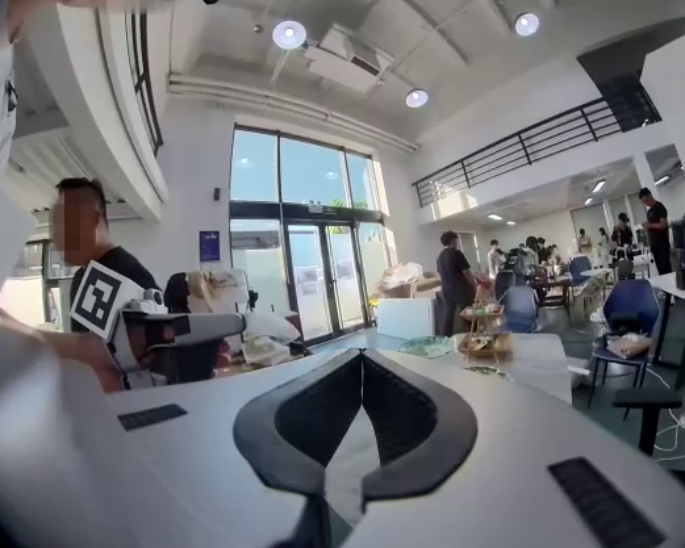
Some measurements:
How far from the camera would you say the carrier at (485,341) is?
about 0.85 m
Please tell me whether point (383,222) or point (214,105) is farther from the camera.
point (383,222)
